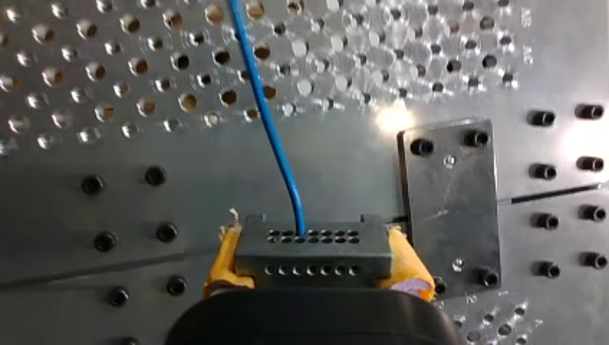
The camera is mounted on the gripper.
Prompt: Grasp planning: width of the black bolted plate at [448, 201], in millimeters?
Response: Around 52 mm.

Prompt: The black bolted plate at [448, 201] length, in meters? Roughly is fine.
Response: Around 0.10 m.

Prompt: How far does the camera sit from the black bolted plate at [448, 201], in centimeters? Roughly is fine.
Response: Around 24 cm.

